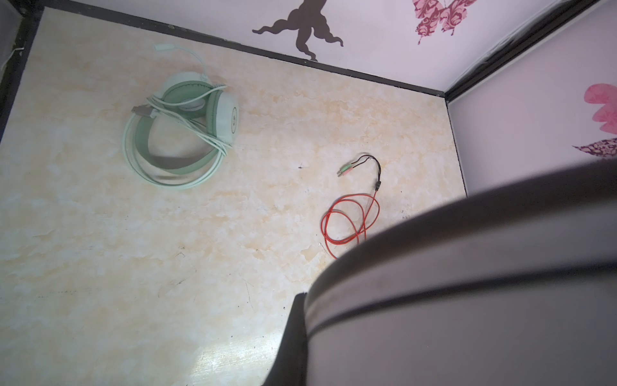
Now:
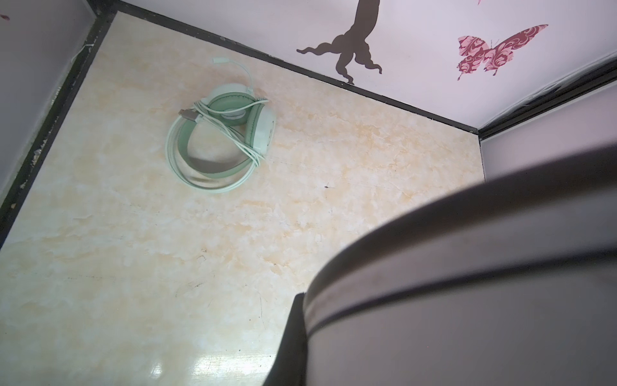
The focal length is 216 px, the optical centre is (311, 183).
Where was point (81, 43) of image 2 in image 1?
[10, 48]
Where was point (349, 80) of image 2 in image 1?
[311, 57]
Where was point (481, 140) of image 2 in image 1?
[448, 102]
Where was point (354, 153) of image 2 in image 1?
[325, 130]
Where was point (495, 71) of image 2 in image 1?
[452, 31]
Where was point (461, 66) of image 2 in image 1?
[419, 29]
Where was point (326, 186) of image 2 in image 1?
[299, 167]
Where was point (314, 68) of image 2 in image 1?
[273, 48]
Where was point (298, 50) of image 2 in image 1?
[254, 31]
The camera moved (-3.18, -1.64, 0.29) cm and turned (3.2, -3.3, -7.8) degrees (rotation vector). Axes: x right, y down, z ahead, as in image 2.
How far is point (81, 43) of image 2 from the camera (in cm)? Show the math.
Match in image 1: (10, 48)
Lens distortion: small, but non-square pixels can throw off triangulation
Depth by eye ≈ 47.4 cm
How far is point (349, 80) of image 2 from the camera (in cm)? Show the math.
Match in image 1: (311, 57)
Lens distortion: small, but non-square pixels can throw off triangulation
Depth by eye ≈ 66.3 cm
